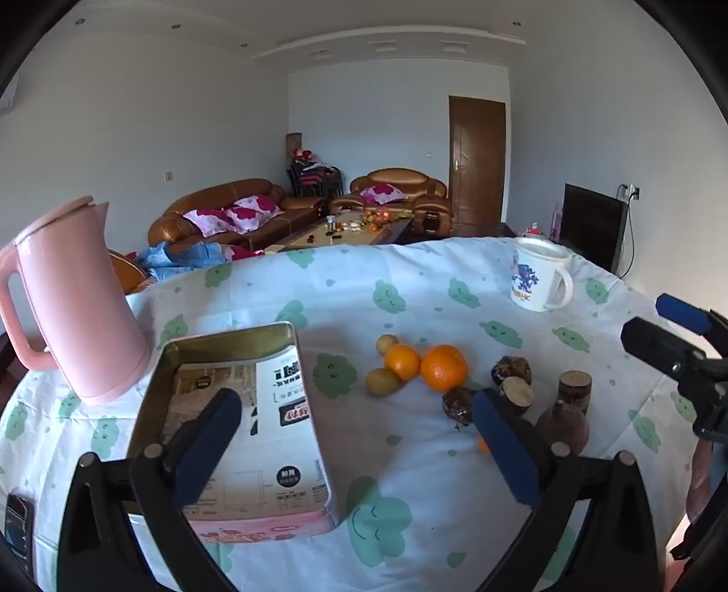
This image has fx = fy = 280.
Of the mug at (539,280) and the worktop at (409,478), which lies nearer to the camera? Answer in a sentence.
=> The mug at (539,280) and the worktop at (409,478) differ in depth, and the closer of them is the worktop.
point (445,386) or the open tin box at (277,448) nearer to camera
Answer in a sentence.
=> From the camera's viewpoint, the closer of point (445,386) and the open tin box at (277,448) is the open tin box at (277,448).
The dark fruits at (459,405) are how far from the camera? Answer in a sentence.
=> The distance from the camera to the dark fruits at (459,405) is 20.8cm.
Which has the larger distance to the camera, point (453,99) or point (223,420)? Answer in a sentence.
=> From the camera's viewpoint, the farther of point (453,99) and point (223,420) is point (453,99).
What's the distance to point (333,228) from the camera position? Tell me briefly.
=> Point (333,228) is at a depth of 196.4cm.
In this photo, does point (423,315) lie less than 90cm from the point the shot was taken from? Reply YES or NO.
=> YES
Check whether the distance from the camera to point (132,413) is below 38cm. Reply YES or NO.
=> YES
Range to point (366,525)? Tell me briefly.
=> The photo places point (366,525) at a depth of 14.7cm.
